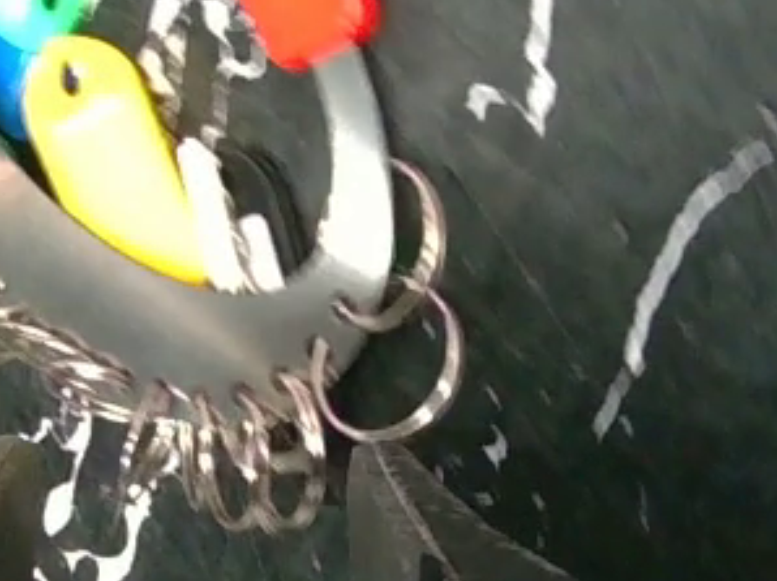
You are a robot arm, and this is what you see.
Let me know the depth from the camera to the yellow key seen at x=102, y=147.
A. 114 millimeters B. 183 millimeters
B
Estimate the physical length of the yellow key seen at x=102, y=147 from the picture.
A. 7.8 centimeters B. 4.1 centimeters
B
